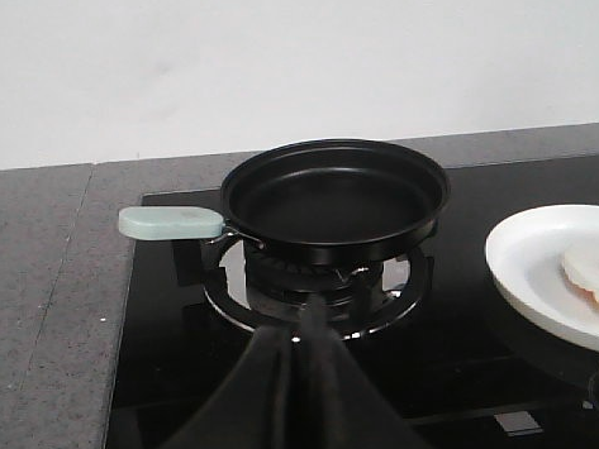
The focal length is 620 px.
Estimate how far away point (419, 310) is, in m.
0.459
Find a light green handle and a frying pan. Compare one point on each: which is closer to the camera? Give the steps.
Light green handle: at (139, 221), depth ≈ 35.5 cm
Frying pan: at (331, 201), depth ≈ 49.1 cm
Compare the depths: 35.5 < 49.1
Closer to the camera: light green handle
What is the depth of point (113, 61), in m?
0.657
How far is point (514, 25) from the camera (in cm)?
70.4
